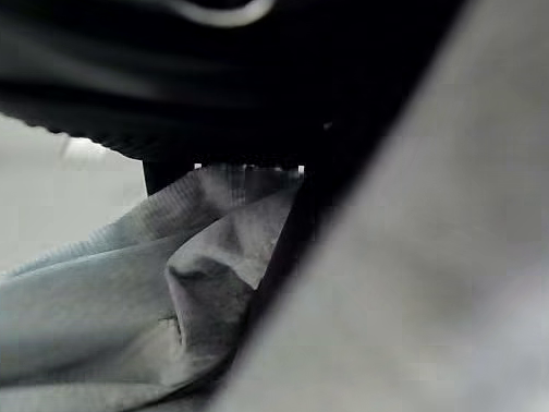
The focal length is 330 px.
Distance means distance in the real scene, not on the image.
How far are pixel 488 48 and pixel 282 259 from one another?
0.058 meters

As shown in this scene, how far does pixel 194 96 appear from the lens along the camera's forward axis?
6.5 cm

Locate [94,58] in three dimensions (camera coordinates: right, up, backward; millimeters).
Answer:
(-31, 25, -57)

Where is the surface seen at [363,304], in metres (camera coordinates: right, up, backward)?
(0.019, -0.021, -0.070)

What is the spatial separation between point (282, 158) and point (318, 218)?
0.020 metres

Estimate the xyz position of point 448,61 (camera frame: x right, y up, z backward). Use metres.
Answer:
(0.028, 0.024, -0.054)

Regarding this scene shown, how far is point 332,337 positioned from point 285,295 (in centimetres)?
1.4

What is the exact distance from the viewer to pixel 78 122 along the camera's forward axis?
0.228 feet

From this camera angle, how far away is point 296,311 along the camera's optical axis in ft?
0.251

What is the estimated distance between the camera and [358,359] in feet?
0.233

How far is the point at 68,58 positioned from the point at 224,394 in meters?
0.086

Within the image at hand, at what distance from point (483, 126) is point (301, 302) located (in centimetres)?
5.0

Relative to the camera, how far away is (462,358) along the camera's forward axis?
2.49 inches

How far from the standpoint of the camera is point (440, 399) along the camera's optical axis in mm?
65

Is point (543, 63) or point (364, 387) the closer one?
point (543, 63)

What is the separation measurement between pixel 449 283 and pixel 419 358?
0.017m

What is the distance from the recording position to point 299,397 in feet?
0.254

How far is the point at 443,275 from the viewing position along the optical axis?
6.2 cm

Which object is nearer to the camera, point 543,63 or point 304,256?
point 543,63

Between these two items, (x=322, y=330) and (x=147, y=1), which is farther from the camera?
(x=322, y=330)

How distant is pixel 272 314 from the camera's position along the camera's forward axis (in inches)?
3.18
